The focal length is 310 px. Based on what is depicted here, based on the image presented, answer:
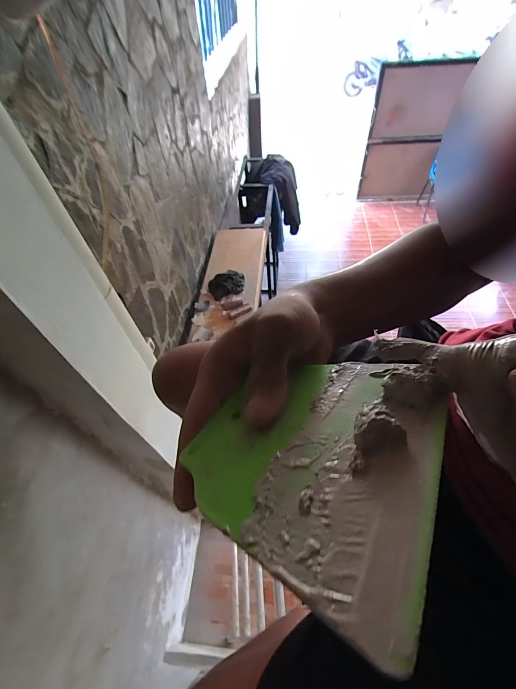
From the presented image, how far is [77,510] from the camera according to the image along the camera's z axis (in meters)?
0.825

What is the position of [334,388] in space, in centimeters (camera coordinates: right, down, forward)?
(4.1, 2.3, 16.5)

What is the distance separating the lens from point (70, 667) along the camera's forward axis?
81.5cm

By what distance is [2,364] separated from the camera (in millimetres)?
577

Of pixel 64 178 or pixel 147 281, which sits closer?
pixel 64 178

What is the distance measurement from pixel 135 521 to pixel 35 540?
50.4 cm

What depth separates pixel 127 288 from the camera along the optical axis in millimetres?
977

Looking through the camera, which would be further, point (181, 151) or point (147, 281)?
point (181, 151)

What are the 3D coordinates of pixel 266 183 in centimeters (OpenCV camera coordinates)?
(6.7, -130.8, 252.9)

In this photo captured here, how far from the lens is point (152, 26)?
1.058 m

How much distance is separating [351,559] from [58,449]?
0.854 meters

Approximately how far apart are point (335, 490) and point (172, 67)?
5.485ft

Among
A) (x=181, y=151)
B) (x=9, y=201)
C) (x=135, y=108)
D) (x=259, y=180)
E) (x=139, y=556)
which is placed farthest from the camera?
(x=259, y=180)

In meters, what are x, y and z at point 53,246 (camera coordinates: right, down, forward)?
(-0.333, -0.159, 0.507)

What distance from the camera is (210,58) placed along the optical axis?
6.916ft

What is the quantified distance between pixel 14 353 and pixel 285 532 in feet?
2.029

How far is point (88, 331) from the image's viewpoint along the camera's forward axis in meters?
0.626

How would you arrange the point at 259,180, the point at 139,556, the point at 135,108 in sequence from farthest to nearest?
the point at 259,180 > the point at 139,556 > the point at 135,108

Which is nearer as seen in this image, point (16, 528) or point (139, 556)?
point (16, 528)

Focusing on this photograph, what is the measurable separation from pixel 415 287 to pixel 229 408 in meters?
0.237

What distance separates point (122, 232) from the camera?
3.090 ft

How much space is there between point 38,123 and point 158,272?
607 millimetres

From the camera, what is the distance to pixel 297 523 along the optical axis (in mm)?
106
